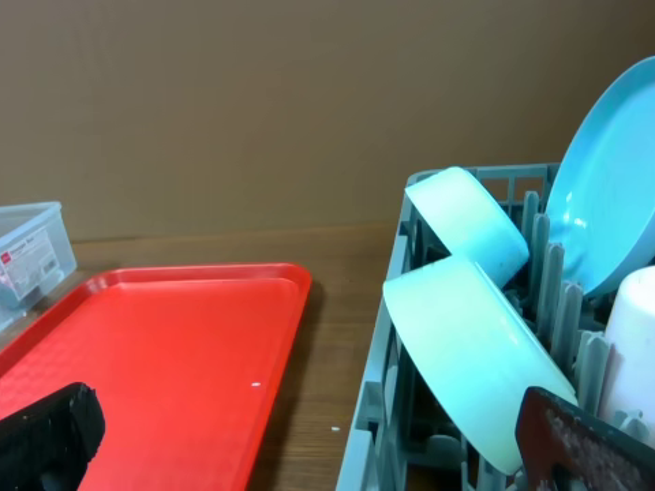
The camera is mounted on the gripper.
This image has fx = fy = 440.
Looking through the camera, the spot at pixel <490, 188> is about 48.2cm away.
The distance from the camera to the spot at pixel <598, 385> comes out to 24.2cm.
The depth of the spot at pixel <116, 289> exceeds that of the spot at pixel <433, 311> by 32.9cm.
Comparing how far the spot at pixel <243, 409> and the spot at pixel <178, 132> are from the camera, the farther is the spot at pixel <178, 132>.
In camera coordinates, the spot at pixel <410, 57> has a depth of 52.9cm.
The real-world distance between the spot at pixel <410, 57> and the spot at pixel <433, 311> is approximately 40.9cm.
